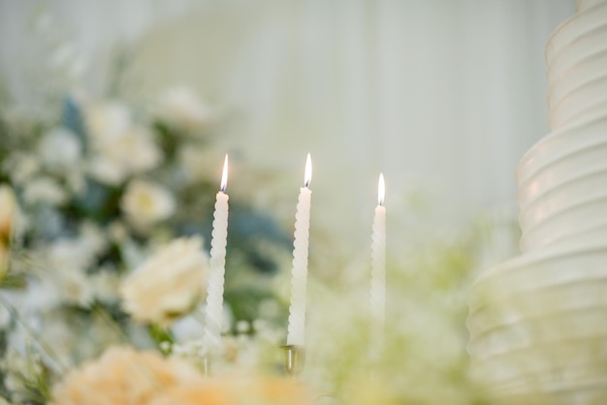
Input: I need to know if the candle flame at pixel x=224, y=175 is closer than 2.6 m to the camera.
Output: Yes.
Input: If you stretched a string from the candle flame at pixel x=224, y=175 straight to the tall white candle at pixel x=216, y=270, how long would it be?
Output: Around 0.188 m.
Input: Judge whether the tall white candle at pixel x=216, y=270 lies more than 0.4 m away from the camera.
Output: Yes.
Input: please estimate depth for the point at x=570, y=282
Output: Around 1.015 m.
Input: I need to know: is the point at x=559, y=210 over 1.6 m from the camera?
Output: No.
